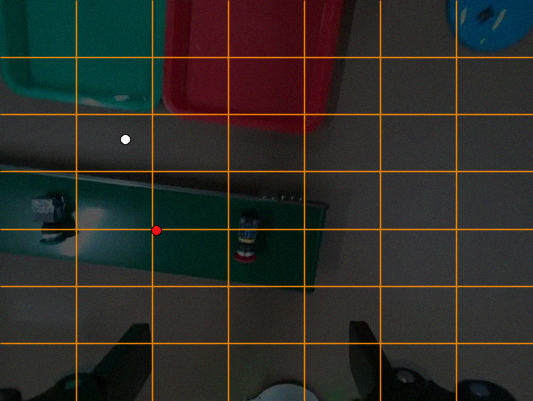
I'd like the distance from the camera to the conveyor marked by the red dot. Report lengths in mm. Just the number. 567
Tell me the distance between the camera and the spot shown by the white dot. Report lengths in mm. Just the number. 599
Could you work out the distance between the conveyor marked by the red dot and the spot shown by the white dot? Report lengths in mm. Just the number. 174
